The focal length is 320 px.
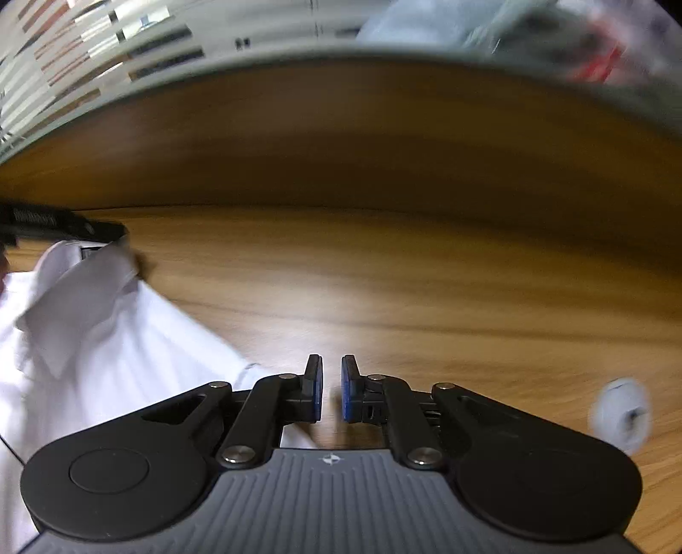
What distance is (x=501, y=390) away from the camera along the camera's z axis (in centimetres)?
16.3

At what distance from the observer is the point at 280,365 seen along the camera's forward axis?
0.632 feet

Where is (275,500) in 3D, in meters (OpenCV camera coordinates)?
(-0.012, 0.035, 0.044)

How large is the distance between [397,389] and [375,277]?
13.4cm

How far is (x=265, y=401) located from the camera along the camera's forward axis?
8.0 centimetres

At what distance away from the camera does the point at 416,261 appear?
8.72 inches

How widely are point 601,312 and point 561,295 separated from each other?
0.037 m

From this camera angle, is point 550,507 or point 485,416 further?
point 485,416

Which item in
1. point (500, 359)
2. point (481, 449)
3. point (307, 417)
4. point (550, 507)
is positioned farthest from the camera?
point (500, 359)

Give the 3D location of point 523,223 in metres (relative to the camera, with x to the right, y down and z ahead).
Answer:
(0.146, -0.056, 0.222)

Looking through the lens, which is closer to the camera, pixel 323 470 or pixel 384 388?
pixel 323 470

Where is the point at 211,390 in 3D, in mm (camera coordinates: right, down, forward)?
(-39, 29, 84)

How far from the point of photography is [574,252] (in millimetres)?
204

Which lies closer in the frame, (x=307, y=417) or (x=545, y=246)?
(x=307, y=417)

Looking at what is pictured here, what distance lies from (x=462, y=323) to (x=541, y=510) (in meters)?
0.161

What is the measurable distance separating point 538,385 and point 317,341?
14.4cm

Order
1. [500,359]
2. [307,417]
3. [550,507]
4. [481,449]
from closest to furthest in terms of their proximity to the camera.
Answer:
[550,507], [481,449], [307,417], [500,359]

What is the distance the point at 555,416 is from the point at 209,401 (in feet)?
0.603

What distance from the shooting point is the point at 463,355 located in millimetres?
180

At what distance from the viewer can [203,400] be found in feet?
0.261

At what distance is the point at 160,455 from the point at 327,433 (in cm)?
11.2

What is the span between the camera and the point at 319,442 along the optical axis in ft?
0.488

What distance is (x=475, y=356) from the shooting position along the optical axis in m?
0.178
